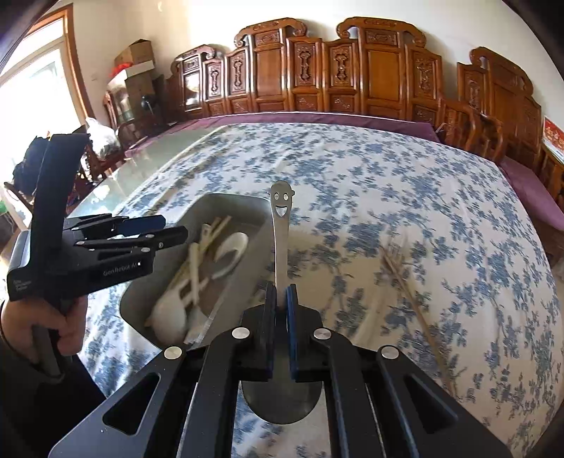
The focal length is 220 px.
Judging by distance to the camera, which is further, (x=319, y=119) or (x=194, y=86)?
(x=194, y=86)

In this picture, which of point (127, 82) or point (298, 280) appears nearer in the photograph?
point (298, 280)

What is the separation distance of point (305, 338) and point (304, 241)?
0.210 m

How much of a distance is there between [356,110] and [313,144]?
0.815 m

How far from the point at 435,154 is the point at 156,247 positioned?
618mm

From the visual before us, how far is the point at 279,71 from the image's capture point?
42.40 inches

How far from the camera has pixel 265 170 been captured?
1.427 ft

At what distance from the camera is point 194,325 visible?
0.702ft

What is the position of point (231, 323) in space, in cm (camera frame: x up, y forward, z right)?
(-8.5, 19.9, -4.9)

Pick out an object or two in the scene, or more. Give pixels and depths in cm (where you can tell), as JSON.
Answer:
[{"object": "tray", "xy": [225, 202], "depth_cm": 30.3}, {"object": "smiley-face handle", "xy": [280, 225]}]

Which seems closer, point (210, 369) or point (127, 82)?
point (210, 369)

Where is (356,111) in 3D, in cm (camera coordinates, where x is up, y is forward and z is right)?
(72.4, 104.5, 43.3)

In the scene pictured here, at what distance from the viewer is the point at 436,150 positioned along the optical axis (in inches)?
17.72

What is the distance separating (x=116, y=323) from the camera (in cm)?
22.3

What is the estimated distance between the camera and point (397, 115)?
3.097ft

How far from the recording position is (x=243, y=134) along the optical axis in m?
0.619

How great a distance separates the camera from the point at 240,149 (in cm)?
53.6

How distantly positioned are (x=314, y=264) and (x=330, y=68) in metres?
1.255
